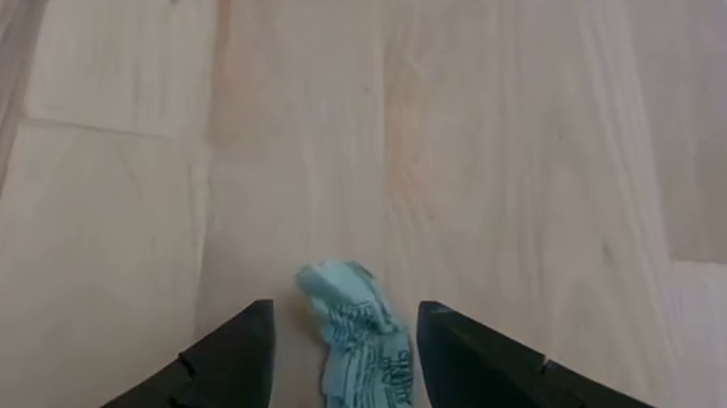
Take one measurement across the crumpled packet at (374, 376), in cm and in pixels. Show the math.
True size ≈ 2.2 cm
Endpoints: (320, 380), (414, 374)
Apparent size = √((414 − 320)² + (380 − 374)²) = 94 px
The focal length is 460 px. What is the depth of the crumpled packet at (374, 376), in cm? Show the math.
Depth = focal length × true size ÷ apparent size = 460 × 2.2 ÷ 94 = 10.8 cm
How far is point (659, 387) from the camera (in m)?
0.13
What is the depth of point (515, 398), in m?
0.07
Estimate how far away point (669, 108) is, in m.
0.15
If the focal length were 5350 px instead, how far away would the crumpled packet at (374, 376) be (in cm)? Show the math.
Depth = focal length × true size ÷ apparent size = 5350 × 2.2 ÷ 94 = 125.2 cm
